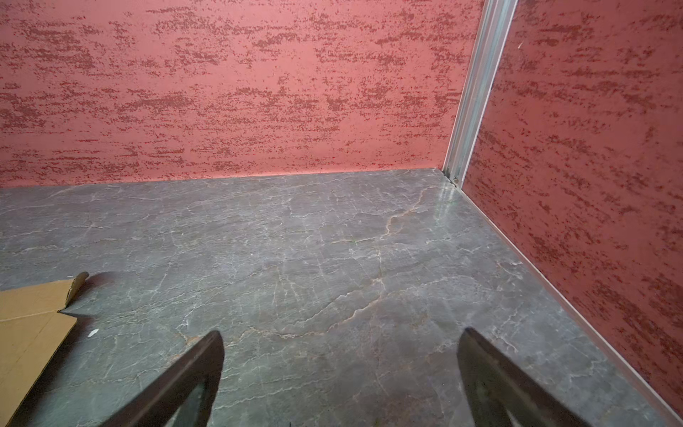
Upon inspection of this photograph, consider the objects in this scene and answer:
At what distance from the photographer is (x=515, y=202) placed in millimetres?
372

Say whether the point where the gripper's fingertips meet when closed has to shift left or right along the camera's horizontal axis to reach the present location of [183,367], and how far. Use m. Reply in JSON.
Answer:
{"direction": "left", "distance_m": 0.047}

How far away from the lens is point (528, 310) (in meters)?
0.235

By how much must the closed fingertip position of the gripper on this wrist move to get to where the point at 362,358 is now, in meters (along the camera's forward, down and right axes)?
(0.107, 0.068, 0.022)

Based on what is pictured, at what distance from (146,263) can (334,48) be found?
38.7 cm

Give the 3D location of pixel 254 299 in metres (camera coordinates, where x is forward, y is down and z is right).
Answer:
(0.247, 0.088, -0.086)

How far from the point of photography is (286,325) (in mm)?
224

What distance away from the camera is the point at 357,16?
14.34 inches

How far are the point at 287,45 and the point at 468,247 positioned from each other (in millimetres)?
380

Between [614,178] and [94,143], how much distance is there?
746 mm

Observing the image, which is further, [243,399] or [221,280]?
[221,280]

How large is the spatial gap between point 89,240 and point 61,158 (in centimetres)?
24.4

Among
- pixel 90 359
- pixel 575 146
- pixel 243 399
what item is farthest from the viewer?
pixel 575 146

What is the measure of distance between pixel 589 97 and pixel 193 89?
53.3 cm

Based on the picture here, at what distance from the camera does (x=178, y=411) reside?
75 mm

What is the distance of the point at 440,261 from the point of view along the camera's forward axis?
0.286 meters

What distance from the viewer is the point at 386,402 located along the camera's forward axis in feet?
0.581

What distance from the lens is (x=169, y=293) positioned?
251mm

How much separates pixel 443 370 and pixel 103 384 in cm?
26.8

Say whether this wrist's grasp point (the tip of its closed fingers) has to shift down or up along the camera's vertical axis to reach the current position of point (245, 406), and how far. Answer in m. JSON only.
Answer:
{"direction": "down", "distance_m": 0.086}

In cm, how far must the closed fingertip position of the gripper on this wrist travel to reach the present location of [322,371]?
12.4

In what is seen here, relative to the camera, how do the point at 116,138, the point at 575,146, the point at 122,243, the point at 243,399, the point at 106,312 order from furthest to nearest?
1. the point at 116,138
2. the point at 122,243
3. the point at 575,146
4. the point at 106,312
5. the point at 243,399

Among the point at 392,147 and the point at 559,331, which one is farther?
the point at 392,147

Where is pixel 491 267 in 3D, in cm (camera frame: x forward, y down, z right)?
(27.7, 6.5, 17.8)

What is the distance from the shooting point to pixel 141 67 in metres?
0.371

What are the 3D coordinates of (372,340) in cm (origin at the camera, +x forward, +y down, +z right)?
(21.3, 11.1, 3.2)
